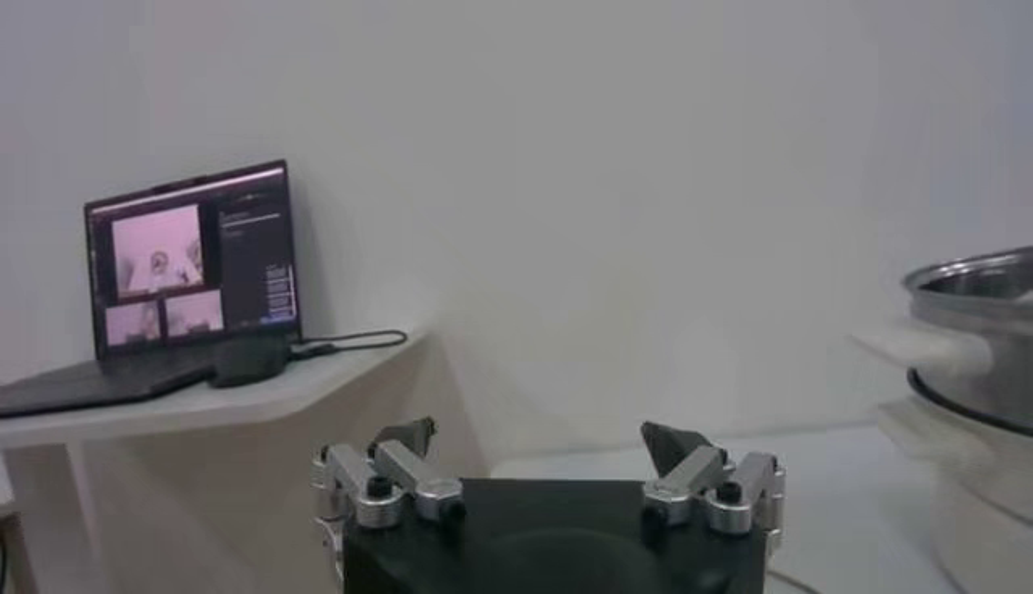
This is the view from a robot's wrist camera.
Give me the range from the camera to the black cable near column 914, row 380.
387 mm
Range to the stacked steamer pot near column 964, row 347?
307 mm
